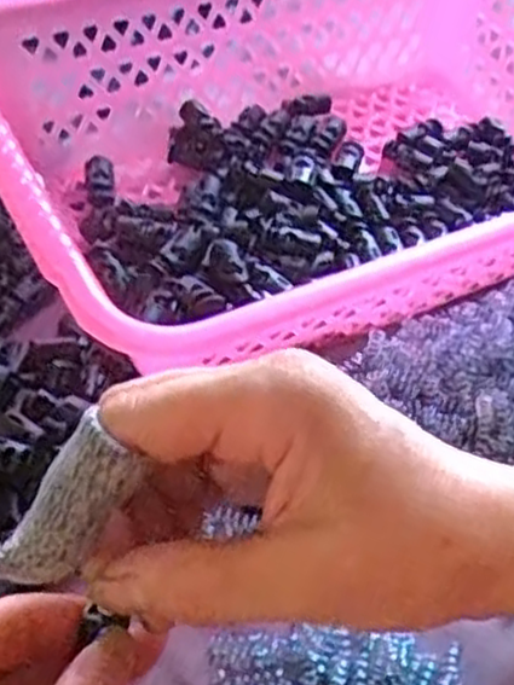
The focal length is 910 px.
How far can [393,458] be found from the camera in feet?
0.749

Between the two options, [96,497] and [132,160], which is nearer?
[96,497]

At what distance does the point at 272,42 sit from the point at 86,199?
138 mm

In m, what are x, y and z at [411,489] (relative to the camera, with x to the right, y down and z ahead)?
(0.040, 0.038, 0.227)

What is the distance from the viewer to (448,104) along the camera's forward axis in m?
0.538

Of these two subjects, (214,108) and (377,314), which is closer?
(377,314)

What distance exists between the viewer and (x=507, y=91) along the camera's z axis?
514 mm

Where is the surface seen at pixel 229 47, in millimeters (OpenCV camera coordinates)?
(-14, -154, 488)

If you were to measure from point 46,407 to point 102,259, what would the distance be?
0.257 feet

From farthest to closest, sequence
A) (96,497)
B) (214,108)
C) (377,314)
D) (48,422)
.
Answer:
(214,108), (377,314), (48,422), (96,497)

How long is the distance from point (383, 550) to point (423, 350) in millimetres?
176

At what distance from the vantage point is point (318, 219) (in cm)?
44.3

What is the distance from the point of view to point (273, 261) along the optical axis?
1.352 ft

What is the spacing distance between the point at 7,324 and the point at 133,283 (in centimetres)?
5.6

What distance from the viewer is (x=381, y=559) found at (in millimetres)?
223

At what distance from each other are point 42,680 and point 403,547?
4.20 inches

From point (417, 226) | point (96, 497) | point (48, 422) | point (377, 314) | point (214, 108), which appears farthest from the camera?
point (214, 108)

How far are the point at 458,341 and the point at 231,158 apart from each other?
0.157 meters

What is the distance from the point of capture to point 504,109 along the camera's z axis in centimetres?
51.6

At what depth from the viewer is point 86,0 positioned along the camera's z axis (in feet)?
1.436

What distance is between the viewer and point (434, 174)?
476mm

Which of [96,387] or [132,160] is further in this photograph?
[132,160]

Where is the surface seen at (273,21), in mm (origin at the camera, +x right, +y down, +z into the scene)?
(10, -170, 492)
